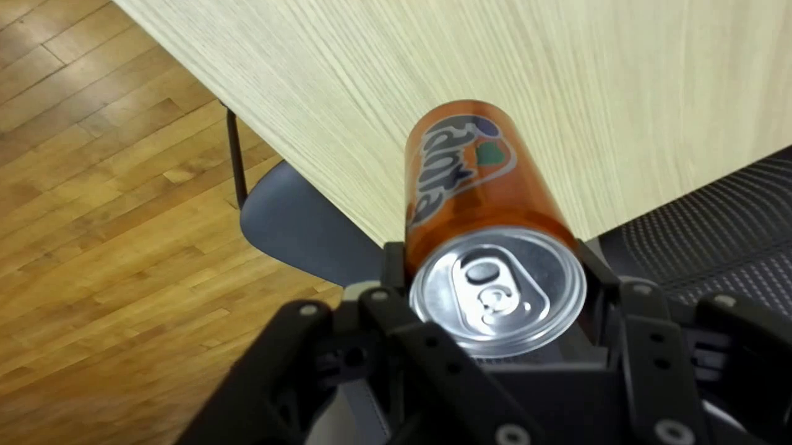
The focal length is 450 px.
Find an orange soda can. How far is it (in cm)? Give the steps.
Pixel: (493, 266)
Opposite edges: (406, 270), (550, 194)
Span in the image = √((550 − 406)² + (270 − 194)²) = 163 px
True span ≈ 5.3 cm
Distance = focal length × true span ÷ span in the image = 450 × 5.3 ÷ 163 = 14.6 cm
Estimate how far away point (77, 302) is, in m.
1.638
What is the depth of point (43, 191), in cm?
127.4
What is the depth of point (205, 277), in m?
1.678
